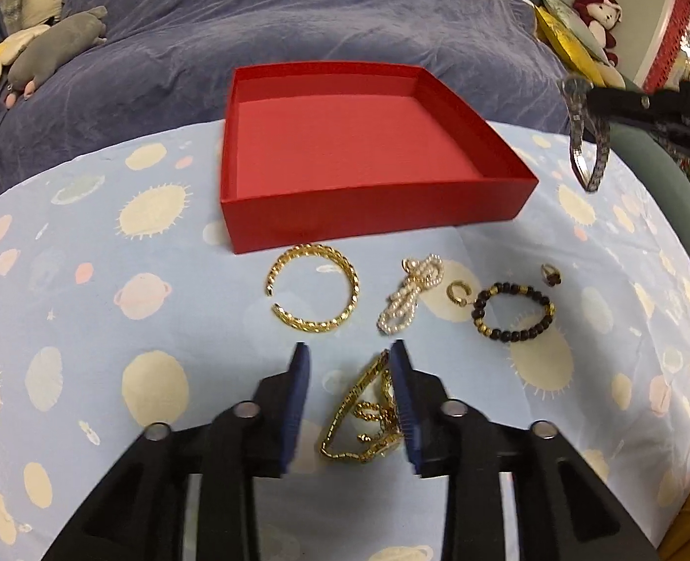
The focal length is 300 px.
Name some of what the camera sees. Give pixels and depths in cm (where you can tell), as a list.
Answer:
- pearl bow (411, 293): 18.1 cm
- black bead bracelet (515, 311)
- empty red box (478, 202): 21.3 cm
- crumpled gold watch (364, 419): 15.0 cm
- gold bangle (313, 288)
- dark ring (550, 274)

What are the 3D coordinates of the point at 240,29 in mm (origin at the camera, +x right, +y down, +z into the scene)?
(-266, -626, 541)

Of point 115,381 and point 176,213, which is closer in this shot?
point 115,381

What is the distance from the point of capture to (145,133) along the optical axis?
60.6 centimetres

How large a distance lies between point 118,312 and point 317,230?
147mm

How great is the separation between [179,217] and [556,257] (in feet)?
1.07

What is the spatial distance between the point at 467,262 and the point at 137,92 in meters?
0.81

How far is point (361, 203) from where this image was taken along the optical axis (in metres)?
0.19

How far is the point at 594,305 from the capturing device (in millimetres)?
212

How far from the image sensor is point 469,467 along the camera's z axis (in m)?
0.06

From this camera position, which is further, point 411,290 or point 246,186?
point 246,186

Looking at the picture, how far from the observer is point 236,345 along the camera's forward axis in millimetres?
164

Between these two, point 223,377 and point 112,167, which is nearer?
point 223,377

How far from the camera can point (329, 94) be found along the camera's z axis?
13.15 inches

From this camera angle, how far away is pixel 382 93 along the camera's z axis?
34.7cm

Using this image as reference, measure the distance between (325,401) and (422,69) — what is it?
0.39 metres

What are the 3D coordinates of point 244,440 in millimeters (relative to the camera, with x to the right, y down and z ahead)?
(-24, 39, 64)

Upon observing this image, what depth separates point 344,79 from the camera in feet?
1.05
